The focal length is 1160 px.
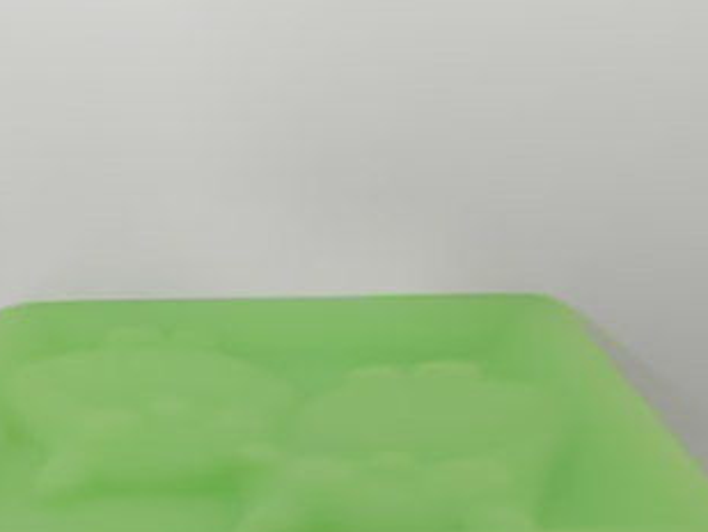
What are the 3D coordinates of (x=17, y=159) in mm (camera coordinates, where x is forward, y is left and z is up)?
(104, 30, 10)

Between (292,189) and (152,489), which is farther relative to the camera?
(292,189)

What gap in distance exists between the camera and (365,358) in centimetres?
10.0

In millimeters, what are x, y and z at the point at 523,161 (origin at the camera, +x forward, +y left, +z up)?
(106, -15, 9)

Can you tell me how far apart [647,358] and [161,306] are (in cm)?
4.6

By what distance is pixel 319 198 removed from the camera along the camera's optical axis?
0.349 ft

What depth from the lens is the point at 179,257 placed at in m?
0.107

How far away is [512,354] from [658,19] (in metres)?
0.032

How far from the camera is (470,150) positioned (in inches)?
4.17

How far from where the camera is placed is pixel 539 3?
0.339 feet

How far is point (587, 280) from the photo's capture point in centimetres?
10.9

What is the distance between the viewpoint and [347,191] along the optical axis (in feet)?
0.349

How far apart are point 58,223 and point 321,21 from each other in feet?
0.098

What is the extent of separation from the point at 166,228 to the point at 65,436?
2.9cm

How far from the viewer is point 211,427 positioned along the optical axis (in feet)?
0.276

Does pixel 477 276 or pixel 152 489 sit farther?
pixel 477 276

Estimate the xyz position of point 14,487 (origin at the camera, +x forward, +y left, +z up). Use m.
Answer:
(0.078, 0.023, -0.015)

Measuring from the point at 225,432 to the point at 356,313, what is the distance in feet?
0.082

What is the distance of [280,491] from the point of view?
7.7 centimetres
